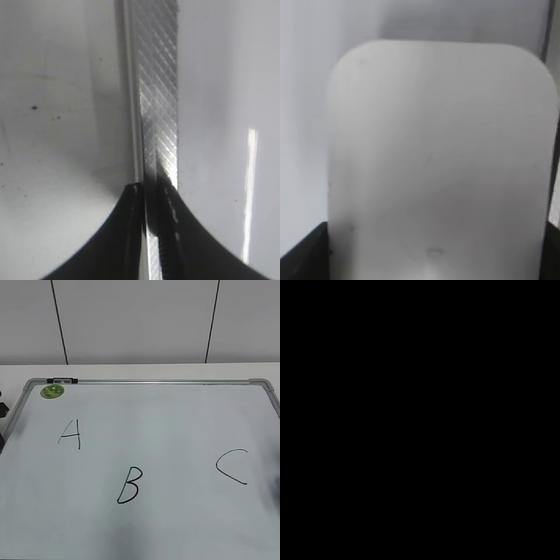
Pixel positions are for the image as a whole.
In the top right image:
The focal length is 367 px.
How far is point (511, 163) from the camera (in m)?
0.102
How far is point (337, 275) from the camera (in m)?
0.108
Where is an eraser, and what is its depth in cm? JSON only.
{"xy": [434, 187], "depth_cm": 10.3}
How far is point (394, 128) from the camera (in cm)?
10.1
